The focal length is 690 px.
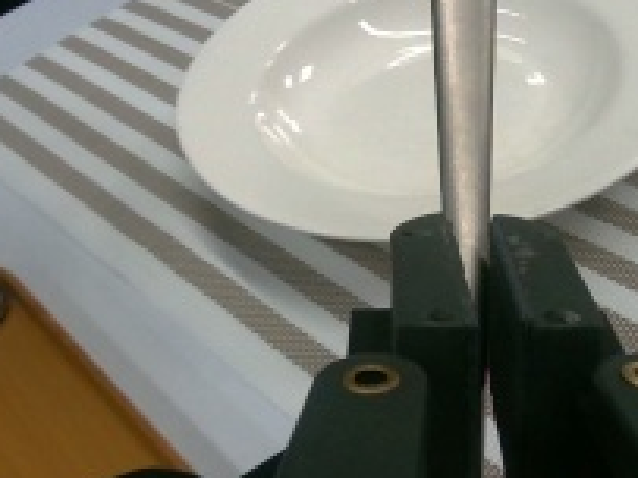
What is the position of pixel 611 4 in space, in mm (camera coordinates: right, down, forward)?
(126, -101, 287)

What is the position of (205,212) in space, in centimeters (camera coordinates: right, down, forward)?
(-4.6, -1.1, 30.1)

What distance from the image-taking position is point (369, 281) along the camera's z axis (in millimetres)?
253

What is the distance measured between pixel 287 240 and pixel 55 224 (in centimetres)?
11.0

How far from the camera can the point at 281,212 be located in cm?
23.7

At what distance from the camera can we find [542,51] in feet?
1.00

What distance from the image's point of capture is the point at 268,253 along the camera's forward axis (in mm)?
275

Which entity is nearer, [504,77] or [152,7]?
[504,77]

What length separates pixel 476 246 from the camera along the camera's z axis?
0.09 metres

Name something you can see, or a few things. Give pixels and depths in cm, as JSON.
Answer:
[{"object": "utensil", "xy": [463, 86], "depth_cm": 10.2}]

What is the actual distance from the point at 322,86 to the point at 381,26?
0.155 feet

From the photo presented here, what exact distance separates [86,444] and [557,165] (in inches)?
7.19

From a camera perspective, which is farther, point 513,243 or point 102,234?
point 102,234

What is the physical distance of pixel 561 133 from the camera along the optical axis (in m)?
0.27

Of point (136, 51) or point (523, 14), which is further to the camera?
point (136, 51)

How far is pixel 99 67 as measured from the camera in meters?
0.41

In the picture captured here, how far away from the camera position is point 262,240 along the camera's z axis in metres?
0.28

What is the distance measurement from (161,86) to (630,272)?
0.26m
